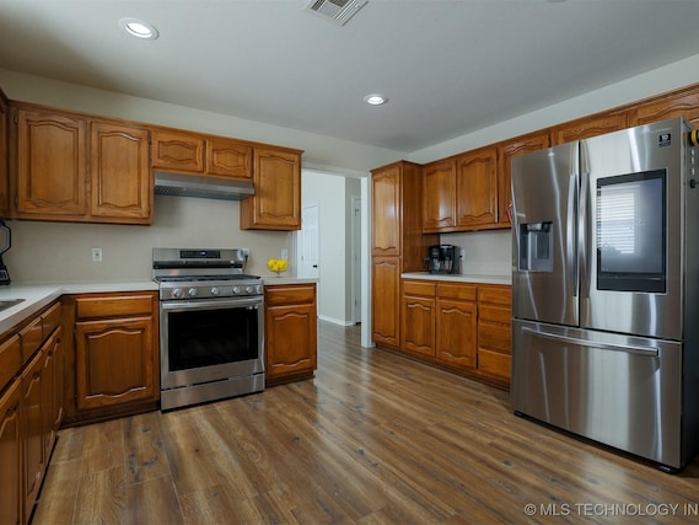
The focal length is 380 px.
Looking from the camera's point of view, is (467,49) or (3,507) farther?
(467,49)

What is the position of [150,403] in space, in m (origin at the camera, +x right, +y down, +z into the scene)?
(-1.47, 1.05, 2.82)

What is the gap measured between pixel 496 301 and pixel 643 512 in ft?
5.65

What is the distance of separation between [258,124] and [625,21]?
310cm

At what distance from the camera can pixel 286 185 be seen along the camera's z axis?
12.0 ft

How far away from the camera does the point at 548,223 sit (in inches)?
96.1

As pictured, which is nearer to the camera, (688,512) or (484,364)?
(688,512)

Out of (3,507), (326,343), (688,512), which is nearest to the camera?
(3,507)

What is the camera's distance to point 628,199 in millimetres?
2085

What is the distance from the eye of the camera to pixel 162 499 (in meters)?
1.78

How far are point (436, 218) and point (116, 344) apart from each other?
324cm

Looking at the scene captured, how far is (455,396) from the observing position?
10.1 feet

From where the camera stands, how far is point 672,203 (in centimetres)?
192

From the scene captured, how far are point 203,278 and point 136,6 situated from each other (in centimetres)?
182

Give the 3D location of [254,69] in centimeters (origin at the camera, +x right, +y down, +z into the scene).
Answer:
(-70, -144, 283)

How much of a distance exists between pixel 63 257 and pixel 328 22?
104 inches

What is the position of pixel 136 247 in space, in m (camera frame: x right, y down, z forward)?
(-1.82, -0.13, 3.28)

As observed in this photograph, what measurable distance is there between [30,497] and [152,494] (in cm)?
47

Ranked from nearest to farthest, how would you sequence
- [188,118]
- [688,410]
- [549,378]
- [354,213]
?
1. [688,410]
2. [549,378]
3. [188,118]
4. [354,213]

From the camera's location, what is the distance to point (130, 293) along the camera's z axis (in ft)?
8.86

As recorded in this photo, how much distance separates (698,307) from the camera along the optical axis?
2033 millimetres

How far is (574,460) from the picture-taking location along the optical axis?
2.08 meters

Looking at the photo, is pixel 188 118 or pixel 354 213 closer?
pixel 188 118
